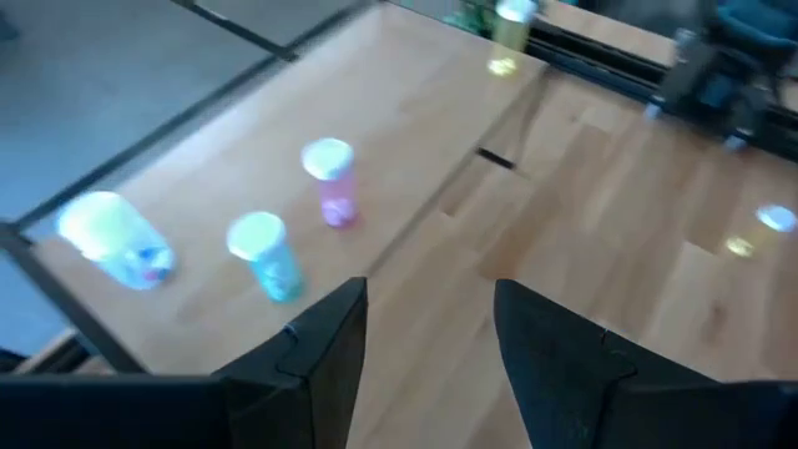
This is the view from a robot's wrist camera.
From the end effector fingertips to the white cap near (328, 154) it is 15 cm.
